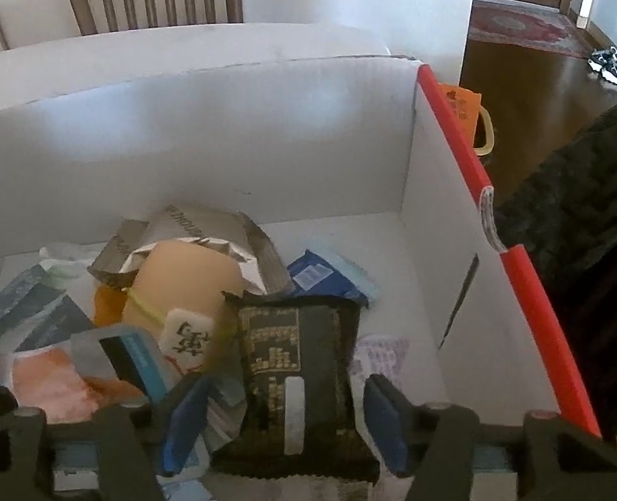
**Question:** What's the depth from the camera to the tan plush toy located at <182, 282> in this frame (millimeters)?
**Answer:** 178

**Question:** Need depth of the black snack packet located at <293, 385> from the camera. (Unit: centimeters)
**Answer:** 14.9

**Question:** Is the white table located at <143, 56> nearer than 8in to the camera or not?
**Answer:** no

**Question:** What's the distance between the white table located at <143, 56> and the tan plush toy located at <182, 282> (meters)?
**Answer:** 0.381

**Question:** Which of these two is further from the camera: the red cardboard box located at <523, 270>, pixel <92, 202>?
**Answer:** pixel <92, 202>

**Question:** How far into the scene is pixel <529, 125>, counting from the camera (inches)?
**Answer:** 59.4

